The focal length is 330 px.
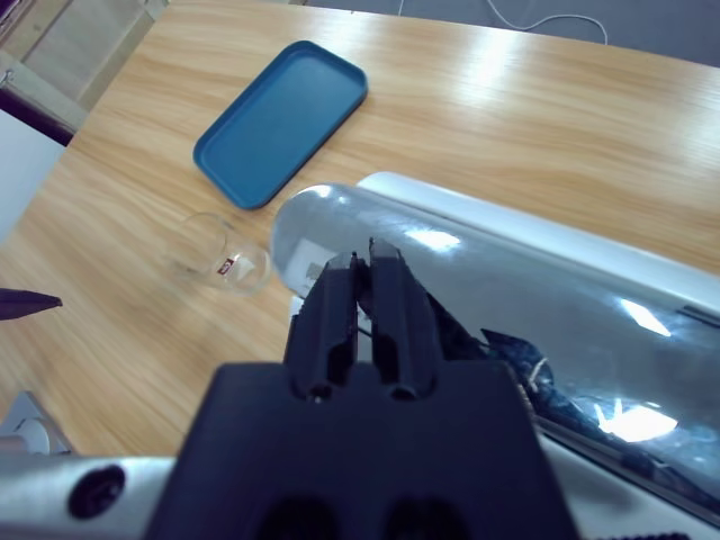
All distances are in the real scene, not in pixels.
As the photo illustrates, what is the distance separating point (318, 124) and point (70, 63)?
0.897m

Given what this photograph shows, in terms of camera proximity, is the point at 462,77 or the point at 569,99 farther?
the point at 462,77

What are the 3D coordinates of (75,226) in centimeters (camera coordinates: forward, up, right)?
(50.4, 8.9, -44.7)

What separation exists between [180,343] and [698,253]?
0.511 metres

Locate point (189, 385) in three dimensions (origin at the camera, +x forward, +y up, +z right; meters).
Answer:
(0.372, -0.112, -0.199)

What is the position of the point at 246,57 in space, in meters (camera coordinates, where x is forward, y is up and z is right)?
(0.485, 0.332, -0.177)

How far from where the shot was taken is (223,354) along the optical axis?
36.9 cm

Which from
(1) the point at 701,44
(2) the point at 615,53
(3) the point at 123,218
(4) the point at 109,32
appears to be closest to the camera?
(2) the point at 615,53

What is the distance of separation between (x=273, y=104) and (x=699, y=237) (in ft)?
1.572

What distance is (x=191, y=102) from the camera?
1.625 ft

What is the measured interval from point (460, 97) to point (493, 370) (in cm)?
38.4

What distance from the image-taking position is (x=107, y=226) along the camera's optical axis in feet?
1.577

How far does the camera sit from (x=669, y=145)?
0.290 m

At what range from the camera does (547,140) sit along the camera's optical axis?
0.325 metres

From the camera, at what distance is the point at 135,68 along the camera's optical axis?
1.863ft

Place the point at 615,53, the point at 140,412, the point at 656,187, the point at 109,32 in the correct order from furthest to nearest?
the point at 109,32 → the point at 140,412 → the point at 615,53 → the point at 656,187

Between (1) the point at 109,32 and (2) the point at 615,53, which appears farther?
(1) the point at 109,32

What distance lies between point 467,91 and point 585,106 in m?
0.117

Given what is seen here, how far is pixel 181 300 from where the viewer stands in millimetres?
406

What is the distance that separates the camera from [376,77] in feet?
1.334

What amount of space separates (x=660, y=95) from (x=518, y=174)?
14.8 cm

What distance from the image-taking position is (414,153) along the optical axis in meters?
0.365
